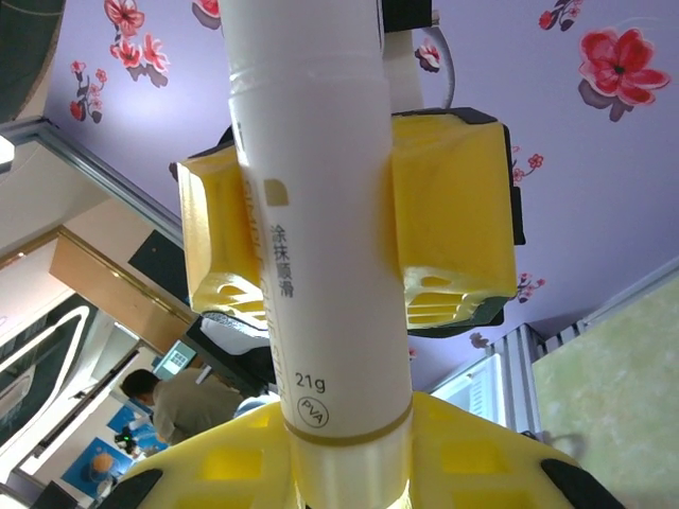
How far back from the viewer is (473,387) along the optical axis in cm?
72.8

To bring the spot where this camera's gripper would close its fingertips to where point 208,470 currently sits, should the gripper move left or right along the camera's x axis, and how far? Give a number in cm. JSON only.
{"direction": "left", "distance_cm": 2.4}

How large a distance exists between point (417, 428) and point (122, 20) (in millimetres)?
777

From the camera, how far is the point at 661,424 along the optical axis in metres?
0.417

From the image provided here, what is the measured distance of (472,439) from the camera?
0.071 metres

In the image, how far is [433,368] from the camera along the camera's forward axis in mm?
841

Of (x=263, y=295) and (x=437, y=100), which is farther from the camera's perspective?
(x=437, y=100)

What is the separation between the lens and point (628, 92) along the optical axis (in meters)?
0.517

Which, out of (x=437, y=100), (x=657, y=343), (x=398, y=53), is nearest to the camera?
(x=398, y=53)

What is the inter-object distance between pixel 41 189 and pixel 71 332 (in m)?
1.751

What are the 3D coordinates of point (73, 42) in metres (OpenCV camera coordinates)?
(-0.448, -0.354, 0.681)

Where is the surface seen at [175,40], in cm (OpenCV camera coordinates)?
(-25.7, -33.1, 63.1)

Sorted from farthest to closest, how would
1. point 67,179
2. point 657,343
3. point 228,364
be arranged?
point 67,179, point 657,343, point 228,364

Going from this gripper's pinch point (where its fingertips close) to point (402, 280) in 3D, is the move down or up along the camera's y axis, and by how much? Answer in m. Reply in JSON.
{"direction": "up", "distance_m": 0.033}

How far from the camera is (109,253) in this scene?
251.8cm

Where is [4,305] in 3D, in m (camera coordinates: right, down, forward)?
(-1.913, 0.287, 2.314)

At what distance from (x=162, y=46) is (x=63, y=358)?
3.369 meters

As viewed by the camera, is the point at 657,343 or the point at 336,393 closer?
the point at 336,393

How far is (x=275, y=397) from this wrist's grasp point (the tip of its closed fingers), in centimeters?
38.9

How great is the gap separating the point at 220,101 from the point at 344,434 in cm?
68.6

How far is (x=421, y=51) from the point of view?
55.9 centimetres

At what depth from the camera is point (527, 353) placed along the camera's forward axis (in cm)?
66.4

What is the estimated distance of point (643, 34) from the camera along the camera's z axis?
1.593 feet

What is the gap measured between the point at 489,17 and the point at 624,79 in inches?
7.29

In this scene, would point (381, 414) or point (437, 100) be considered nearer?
point (381, 414)

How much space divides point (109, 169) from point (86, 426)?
3.128 meters

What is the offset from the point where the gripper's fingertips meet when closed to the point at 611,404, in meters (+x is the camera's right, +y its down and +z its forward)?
(0.313, 0.138, 0.385)
